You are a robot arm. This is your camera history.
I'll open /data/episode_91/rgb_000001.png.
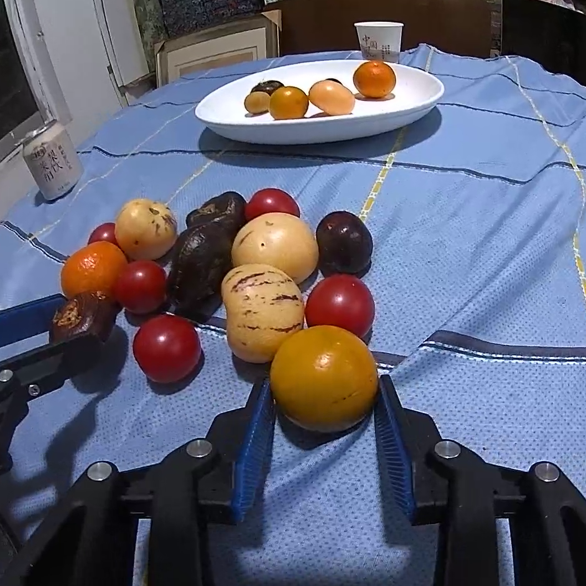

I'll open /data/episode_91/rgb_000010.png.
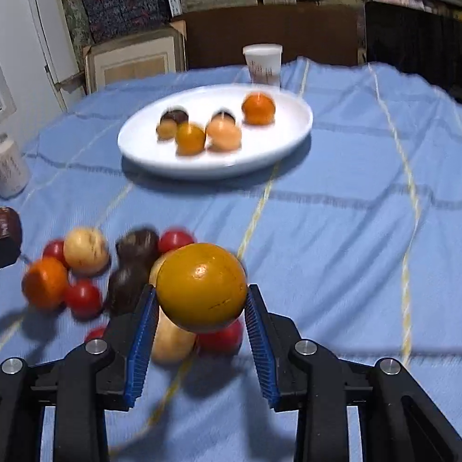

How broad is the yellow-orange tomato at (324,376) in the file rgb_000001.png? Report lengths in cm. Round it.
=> ~4 centimetres
